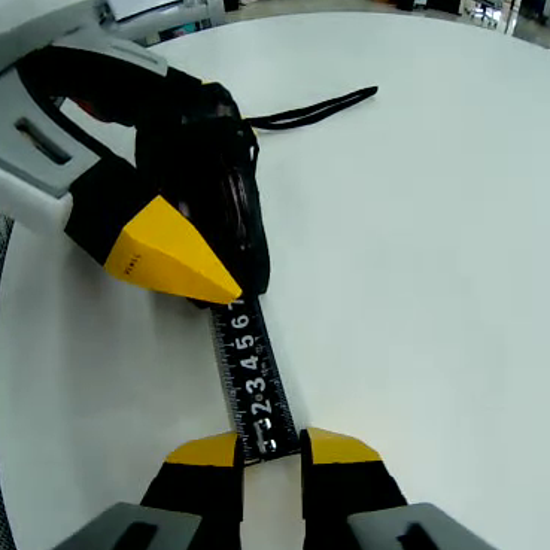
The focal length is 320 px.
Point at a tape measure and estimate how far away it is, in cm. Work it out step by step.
Pixel: (255, 392)
Endpoints: (224, 389), (278, 373)
Size in the image = √((278 − 224)² + (389 − 373)²) = 56 px
Real size ≈ 2.3 cm
Distance = focal length × real size ÷ size in the image = 320 × 2.3 ÷ 56 = 13.1 cm
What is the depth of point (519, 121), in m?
0.23
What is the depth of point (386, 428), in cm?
12.3
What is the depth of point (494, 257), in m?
0.16
